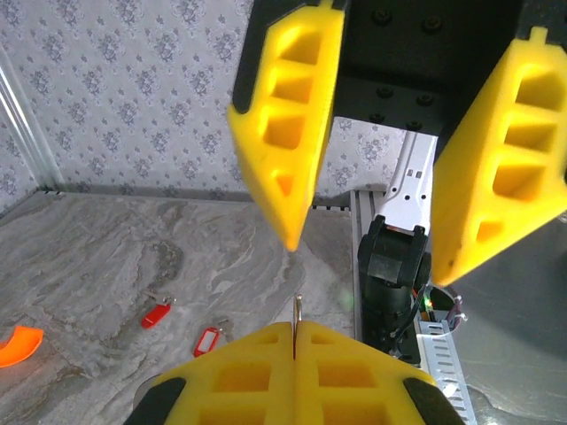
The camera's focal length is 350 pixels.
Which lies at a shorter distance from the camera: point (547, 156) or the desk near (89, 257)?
point (547, 156)
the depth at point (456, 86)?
0.123 metres
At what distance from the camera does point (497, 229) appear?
0.079 metres
